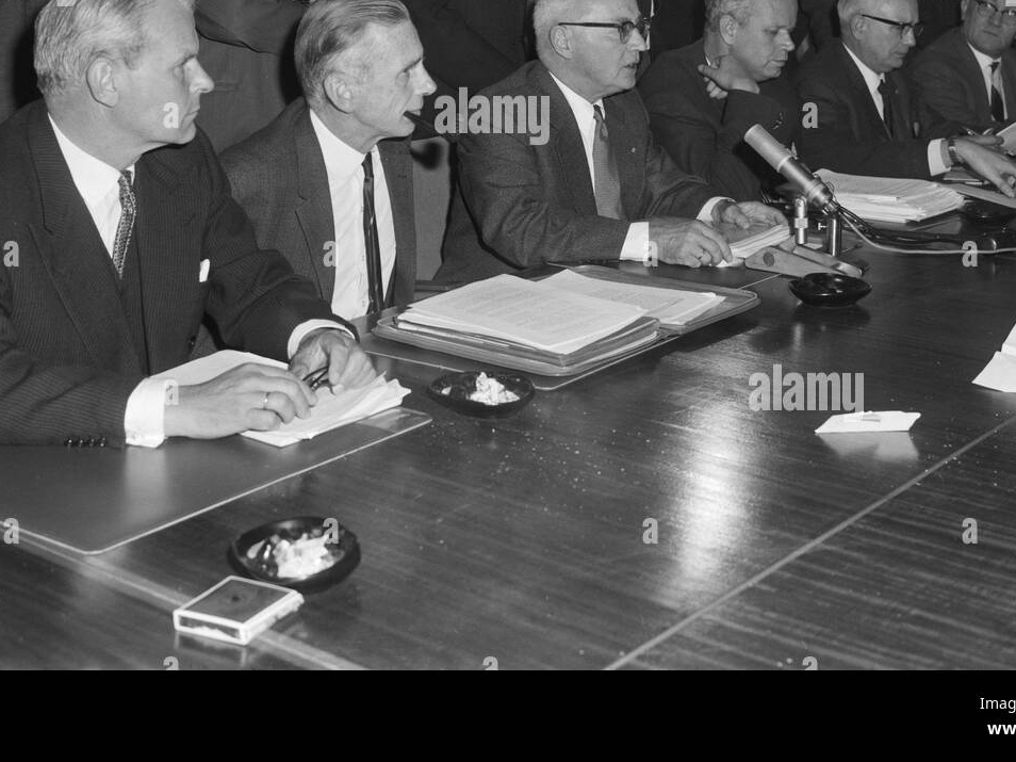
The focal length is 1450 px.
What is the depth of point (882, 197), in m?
3.504
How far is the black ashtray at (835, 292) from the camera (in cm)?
266.6
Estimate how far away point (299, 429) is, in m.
2.049
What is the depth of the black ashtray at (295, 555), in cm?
153.1
